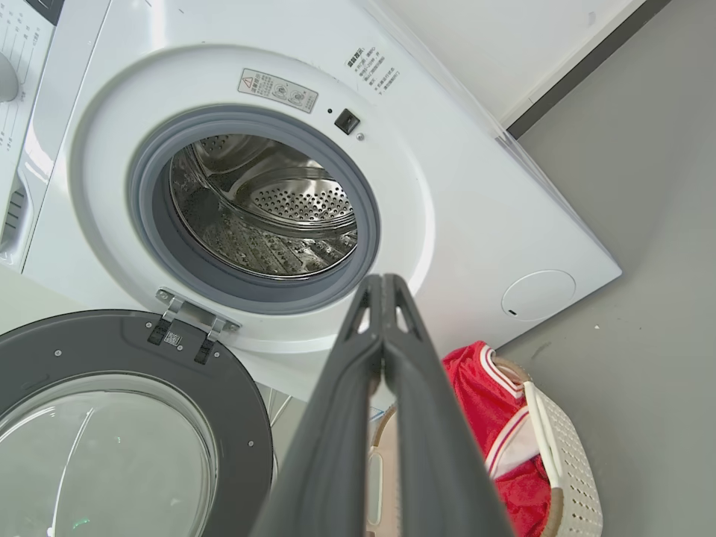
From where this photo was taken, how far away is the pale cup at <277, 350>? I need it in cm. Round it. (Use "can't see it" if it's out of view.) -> can't see it
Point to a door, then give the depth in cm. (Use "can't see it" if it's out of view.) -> <13, 351>, 48cm
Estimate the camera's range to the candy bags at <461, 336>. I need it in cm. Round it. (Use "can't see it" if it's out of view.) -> can't see it
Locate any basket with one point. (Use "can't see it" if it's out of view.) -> <565, 455>
